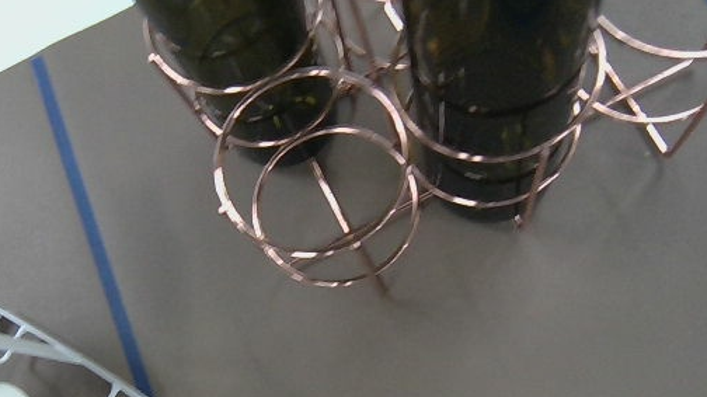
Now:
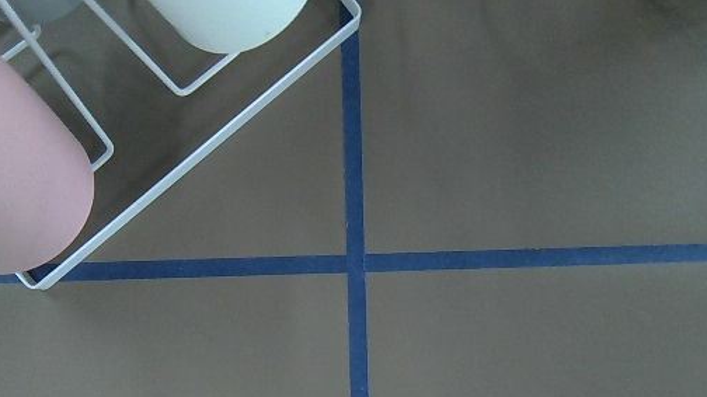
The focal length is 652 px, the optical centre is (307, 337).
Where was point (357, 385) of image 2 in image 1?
out of view
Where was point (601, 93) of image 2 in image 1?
[379, 392]
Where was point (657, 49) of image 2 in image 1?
[414, 336]
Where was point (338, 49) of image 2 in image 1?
out of view
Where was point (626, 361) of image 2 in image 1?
out of view
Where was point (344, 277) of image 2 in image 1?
out of view
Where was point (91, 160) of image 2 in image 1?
out of view
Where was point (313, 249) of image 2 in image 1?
out of view
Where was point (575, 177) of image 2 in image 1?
out of view
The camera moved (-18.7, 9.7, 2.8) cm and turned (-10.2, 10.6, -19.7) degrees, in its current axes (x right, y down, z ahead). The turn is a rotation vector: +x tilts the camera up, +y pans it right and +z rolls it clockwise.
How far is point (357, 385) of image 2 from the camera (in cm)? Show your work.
Match in image 1: out of view, so can't triangulate
Estimated depth ≈ 35.4 cm
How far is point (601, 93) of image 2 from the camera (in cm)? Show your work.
Match in image 1: (379, 392)
Lens distortion: small
Without the rotation = (379, 392) rotated by (10.2, -10.6, 19.7) degrees = (257, 278)
Disparity in x = 257 - 601 = -344 px
Pixels from centre = 257 - 307 = -50 px
Depth = (focal length × move right - pixels from centre × move ahead) / disparity = (652 × (-18.7) - (-50) × 2.8) / (-344) = (-12192.4 - (-140)) / (-344) = -12052.4 / (-344) = 35.0 cm
